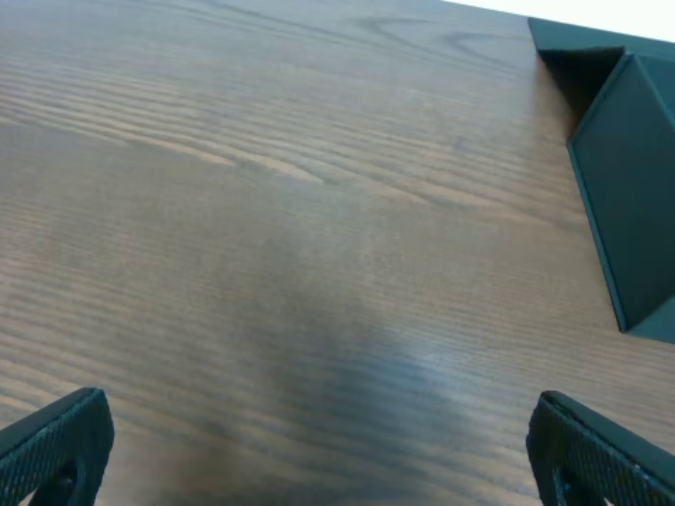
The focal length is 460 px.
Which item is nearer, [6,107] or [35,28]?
[6,107]

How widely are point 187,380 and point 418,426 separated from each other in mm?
111

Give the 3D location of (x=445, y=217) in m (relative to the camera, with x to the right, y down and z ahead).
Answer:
(0.071, -0.024, 0.306)

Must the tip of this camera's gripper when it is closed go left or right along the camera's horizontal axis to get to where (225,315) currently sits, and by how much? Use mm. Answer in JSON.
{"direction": "left", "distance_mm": 54}

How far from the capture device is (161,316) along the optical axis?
0.23m

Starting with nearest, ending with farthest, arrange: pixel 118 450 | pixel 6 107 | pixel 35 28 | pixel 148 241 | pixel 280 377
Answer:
pixel 118 450, pixel 280 377, pixel 148 241, pixel 6 107, pixel 35 28

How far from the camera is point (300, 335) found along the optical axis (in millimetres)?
237

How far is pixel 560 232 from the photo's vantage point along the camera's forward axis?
1.025ft

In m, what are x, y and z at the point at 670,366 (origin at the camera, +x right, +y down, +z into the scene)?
(0.183, 0.062, 0.257)

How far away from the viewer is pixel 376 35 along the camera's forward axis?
0.45 m

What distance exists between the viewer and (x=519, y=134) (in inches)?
14.95

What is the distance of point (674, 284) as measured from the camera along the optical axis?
0.24 m

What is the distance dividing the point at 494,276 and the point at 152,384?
0.20m

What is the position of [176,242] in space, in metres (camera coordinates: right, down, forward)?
(-0.094, -0.006, 0.263)

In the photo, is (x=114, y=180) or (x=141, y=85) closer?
(x=114, y=180)

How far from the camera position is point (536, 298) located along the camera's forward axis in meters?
0.27

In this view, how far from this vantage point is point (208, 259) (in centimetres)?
25.8

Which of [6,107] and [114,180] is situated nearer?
[114,180]

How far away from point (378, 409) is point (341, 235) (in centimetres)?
10.9

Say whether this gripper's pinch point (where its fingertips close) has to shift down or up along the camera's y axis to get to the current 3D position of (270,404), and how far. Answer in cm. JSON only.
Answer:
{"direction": "down", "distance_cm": 3.7}

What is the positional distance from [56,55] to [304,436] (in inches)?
14.31

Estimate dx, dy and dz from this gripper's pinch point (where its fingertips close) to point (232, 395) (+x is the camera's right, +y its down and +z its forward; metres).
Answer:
(-0.044, 0.033, 0.118)

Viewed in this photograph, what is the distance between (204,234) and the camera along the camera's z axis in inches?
10.62

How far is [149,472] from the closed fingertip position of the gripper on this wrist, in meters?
0.13

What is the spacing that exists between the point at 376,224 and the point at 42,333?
195 millimetres

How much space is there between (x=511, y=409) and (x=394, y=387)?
5.9cm

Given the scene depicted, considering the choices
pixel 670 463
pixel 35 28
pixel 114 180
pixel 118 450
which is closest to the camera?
pixel 670 463
